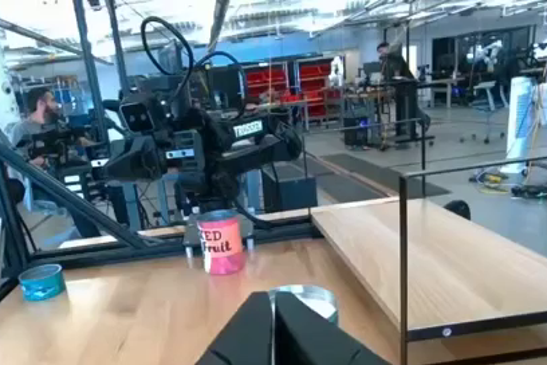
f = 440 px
Quick check: width of the red-labelled can @ (224, 254) (inches)?
2.4 inches

What's the span of the red-labelled can @ (224, 254) along its longest direction (inches)?
3.8 inches

From where this photo was taken, how far away is the red-labelled can @ (224, 254) (inches)?
25.7 inches

